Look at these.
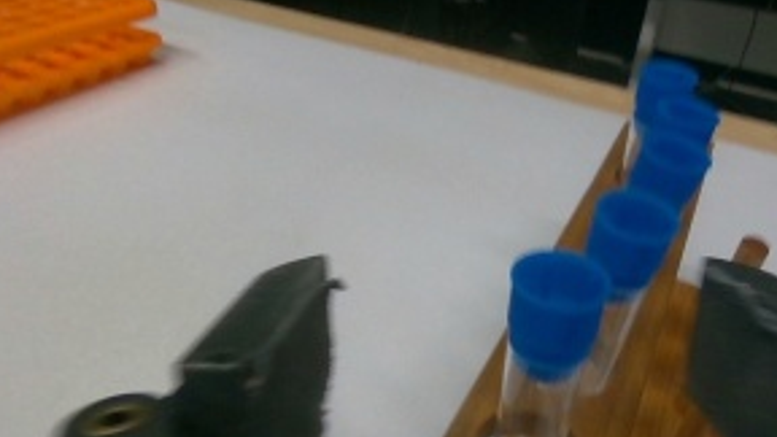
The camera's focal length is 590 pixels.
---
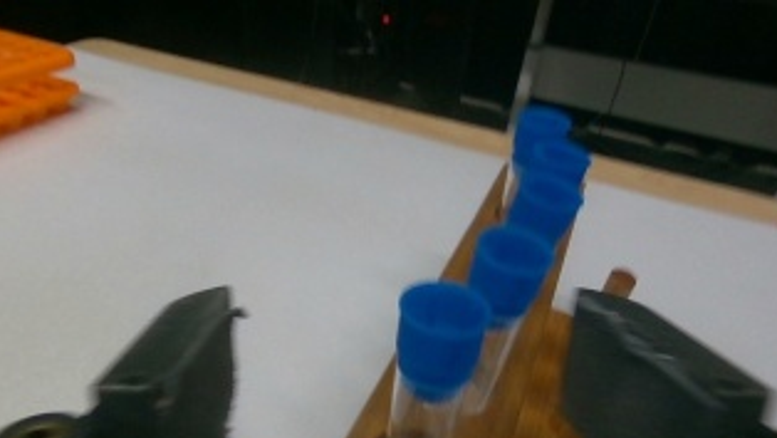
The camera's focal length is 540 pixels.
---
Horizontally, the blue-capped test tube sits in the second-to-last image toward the right.
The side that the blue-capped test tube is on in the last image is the right.
